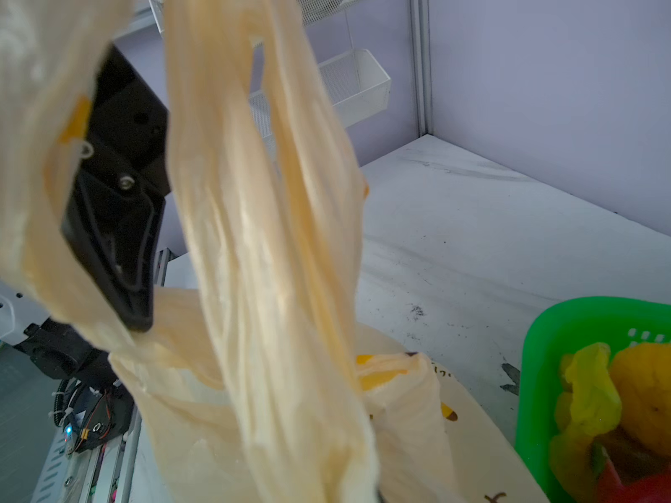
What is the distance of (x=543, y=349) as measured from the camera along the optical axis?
0.23m

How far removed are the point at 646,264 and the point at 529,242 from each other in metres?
0.12

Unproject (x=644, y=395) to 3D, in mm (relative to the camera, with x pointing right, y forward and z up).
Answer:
(190, 184, -83)

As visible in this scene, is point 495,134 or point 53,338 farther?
point 495,134

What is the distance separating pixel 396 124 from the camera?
727 millimetres

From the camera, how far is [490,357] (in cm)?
32.3

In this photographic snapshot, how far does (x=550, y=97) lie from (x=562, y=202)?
153 mm

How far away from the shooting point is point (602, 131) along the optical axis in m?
0.40

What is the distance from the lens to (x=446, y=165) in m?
0.61

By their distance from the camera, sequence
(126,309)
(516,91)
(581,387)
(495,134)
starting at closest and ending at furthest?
(126,309)
(581,387)
(516,91)
(495,134)

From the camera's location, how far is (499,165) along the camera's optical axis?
558mm

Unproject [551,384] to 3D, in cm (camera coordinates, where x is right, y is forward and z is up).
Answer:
(15.9, 21.8, -9.2)

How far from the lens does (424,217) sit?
20.21 inches

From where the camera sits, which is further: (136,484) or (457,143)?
(457,143)

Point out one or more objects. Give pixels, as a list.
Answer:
- fake fruits (667, 400)

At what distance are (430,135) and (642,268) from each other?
0.52 metres

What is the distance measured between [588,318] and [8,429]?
0.76m

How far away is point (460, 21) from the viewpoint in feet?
1.73
